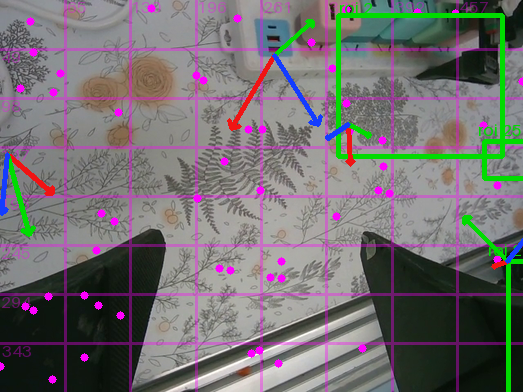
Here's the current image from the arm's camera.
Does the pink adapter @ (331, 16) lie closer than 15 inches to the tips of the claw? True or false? True
